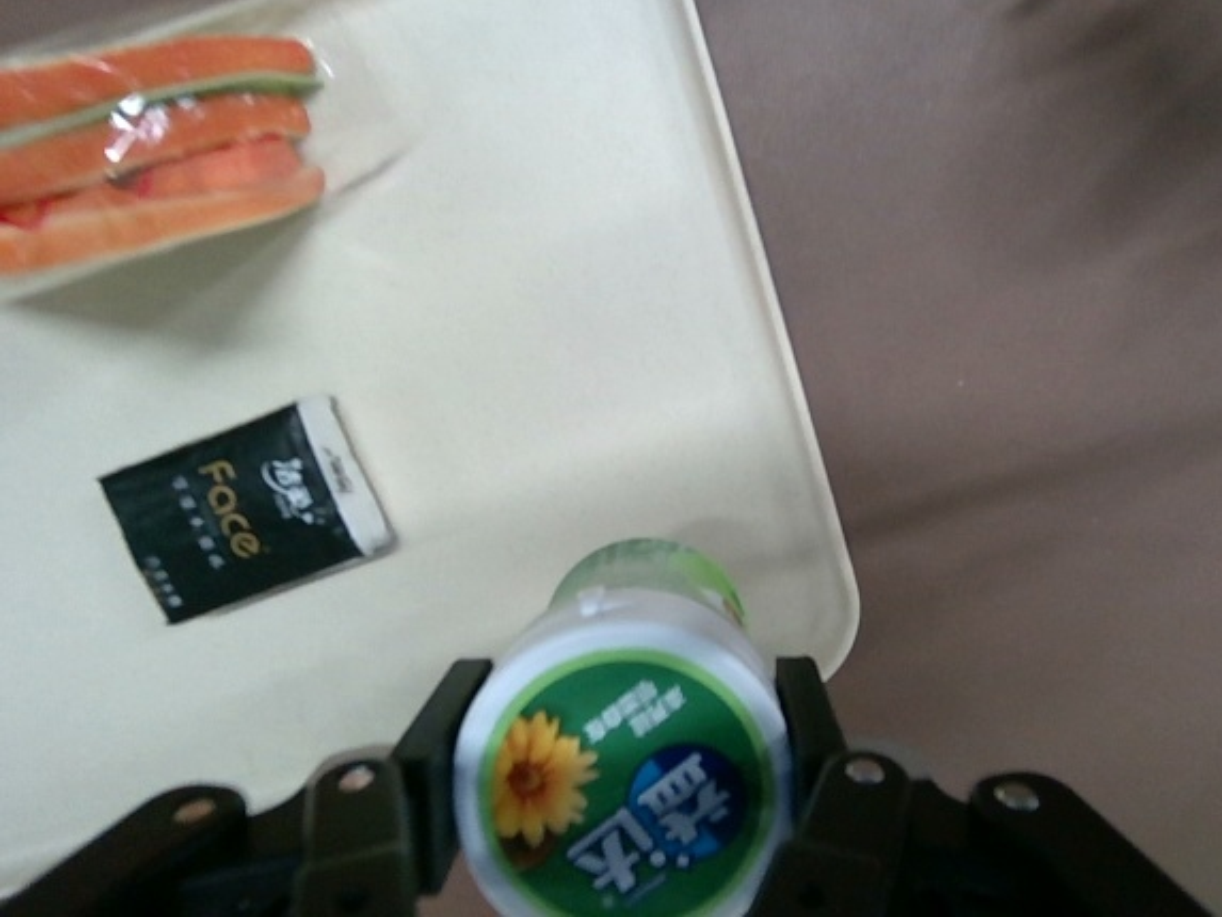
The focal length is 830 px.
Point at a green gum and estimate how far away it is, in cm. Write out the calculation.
Pixel: (619, 755)
Opposite edges: (461, 728), (785, 728)
Apparent size = 785 - 461 = 324 px
True size ≈ 4.9 cm
Depth = focal length × true size / apparent size = 830 × 4.9 / 324 = 12.6 cm
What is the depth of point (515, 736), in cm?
12.6
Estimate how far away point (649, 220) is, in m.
0.27
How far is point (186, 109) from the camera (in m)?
0.22
